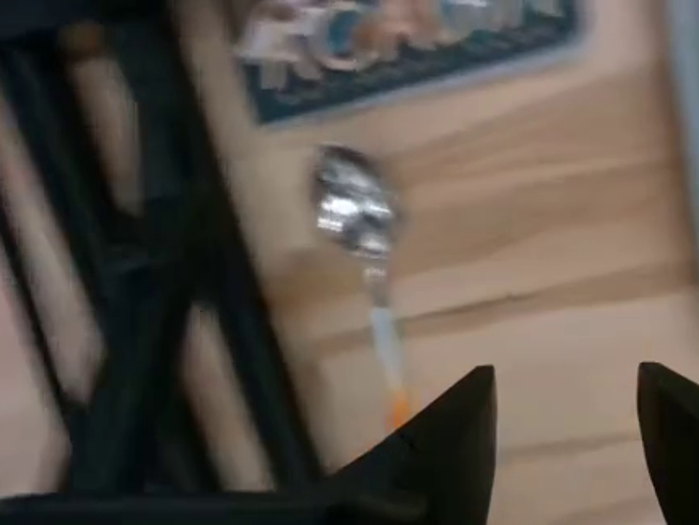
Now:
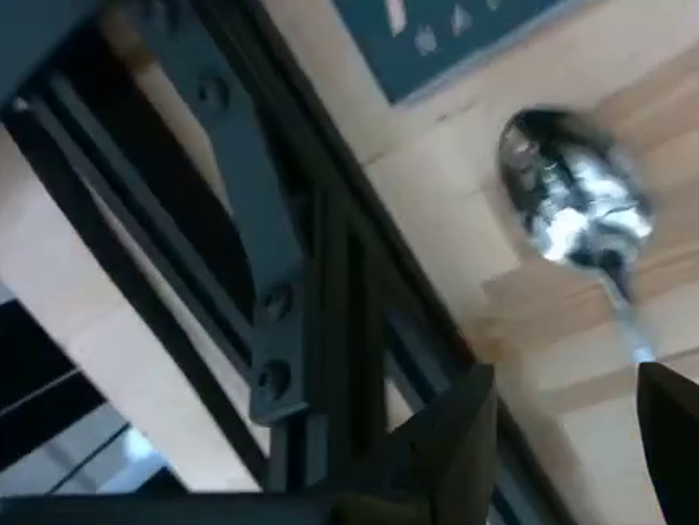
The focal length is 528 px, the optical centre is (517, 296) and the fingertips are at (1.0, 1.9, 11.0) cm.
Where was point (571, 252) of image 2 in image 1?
[347, 242]
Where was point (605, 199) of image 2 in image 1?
[375, 211]
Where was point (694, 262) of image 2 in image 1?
[422, 259]
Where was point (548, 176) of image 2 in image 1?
[342, 190]
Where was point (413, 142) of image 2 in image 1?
[265, 153]
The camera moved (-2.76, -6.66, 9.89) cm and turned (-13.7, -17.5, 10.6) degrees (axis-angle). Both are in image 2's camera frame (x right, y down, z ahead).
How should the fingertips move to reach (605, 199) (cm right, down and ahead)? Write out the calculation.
In image 1: (375, 211)
Lens distortion: small
Corrected for the turn = (375, 211) rotated by (13.7, 17.5, -10.6) degrees = (510, 94)
Shift in y = 94 - 199 = -105 px
Pixels from centre = 94 - 296 = -202 px
Depth = (focal length * move down - pixels from centre * move ahead) / shift = (528 * (-6.66) - (-202) * 9.89) / (-105) = (-3516.48 - (-1997.78)) / (-105) = -1518.7 / (-105) = 14.5 cm
Right of the camera = (x - centre x) * depth / focal length = (605 - 517) * 14.5 / 528 = 2.4 cm
Down from the camera = (y - centre y) * depth / focal length = (199 - 296) * 14.5 / 528 = -2.7 cm
Offset = (right, down, depth) - fingertips = (2.4, -2.7, 14.5) - (1.0, 1.9, 11.0) = (1.4, -4.6, 3.5) cm
Between the fingers? no
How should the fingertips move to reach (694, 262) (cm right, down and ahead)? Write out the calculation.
In image 1: (422, 259)
Lens distortion: small
Corrected for the turn = (422, 259) rotated by (13.7, 17.5, -10.6) degrees = (566, 132)
Shift in y = 132 - 262 = -130 px
Pixels from centre = 132 - 296 = -164 px
Depth = (focal length * move down - pixels from centre * move ahead) / shift = (528 * (-6.66) - (-164) * 9.89) / (-130) = (-3516.48 - (-1621.96)) / (-130) = -1894.52 / (-130) = 14.6 cm
Right of the camera = (x - centre x) * depth / focal length = (694 - 517) * 14.6 / 528 = 4.9 cm
Down from the camera = (y - centre y) * depth / focal length = (262 - 296) * 14.6 / 528 = -0.9 cm
Offset = (right, down, depth) - fingertips = (4.9, -0.9, 14.6) - (1.0, 1.9, 11.0) = (3.9, -2.8, 3.6) cm
Between the fingers? no
